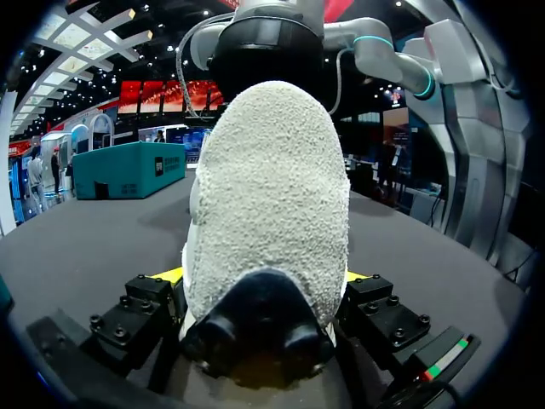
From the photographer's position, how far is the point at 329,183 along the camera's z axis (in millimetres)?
64

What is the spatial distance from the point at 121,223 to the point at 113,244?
0.271 feet

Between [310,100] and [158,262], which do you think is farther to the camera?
[158,262]

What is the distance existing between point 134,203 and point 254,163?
41.1cm

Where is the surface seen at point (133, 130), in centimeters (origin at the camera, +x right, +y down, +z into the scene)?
(-391.0, -214.5, 389.5)

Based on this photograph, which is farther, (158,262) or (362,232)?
(362,232)

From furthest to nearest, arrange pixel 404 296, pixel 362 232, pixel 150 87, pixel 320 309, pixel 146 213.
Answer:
pixel 150 87
pixel 146 213
pixel 362 232
pixel 404 296
pixel 320 309

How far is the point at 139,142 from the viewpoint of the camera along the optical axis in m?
0.328

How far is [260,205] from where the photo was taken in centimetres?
6.0

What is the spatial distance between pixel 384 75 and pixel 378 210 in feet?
1.263

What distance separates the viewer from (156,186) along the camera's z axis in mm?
438

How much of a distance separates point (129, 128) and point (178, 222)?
18.898 ft

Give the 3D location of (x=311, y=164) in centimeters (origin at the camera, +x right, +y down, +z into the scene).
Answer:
(1.6, -1.5, 6.4)

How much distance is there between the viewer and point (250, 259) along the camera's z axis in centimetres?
5.7

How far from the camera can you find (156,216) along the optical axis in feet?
0.904

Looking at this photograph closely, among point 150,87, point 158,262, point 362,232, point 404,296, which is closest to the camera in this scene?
point 404,296

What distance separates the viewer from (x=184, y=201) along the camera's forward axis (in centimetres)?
37.2

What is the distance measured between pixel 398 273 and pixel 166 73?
618.1cm

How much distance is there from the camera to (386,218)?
0.998 ft

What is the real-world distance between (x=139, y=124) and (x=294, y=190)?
584.7 centimetres

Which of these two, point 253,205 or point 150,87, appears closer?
point 253,205

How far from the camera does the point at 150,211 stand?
29.6cm

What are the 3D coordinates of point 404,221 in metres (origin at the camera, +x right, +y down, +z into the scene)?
(0.279, 0.036, 0.284)
